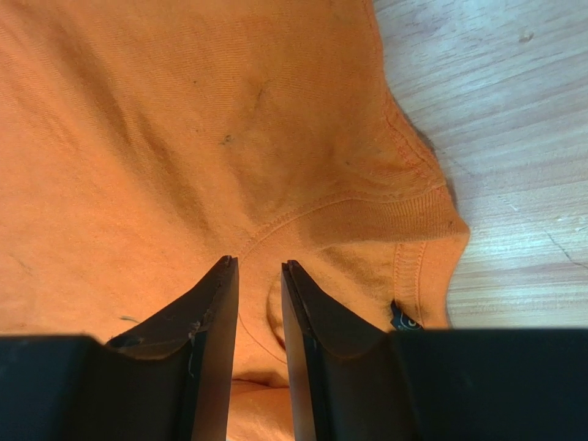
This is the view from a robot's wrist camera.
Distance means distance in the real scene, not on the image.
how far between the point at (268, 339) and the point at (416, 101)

14.1 cm

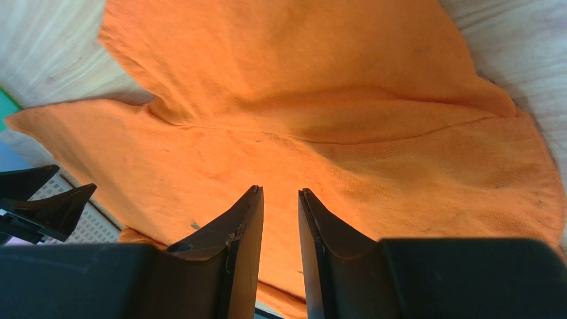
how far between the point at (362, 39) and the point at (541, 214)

10.8 cm

